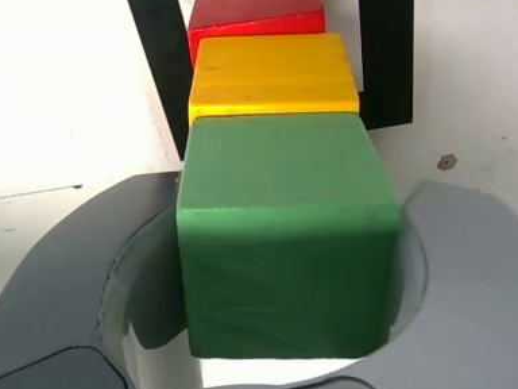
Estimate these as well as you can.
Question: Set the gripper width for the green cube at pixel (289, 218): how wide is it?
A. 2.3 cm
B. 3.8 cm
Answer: B.

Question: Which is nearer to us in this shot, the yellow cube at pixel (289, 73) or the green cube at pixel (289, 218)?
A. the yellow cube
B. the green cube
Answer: B.

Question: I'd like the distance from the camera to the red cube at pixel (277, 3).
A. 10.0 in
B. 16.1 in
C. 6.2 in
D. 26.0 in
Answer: C.

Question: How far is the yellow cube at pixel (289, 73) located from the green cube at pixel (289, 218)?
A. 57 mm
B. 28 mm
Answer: A.

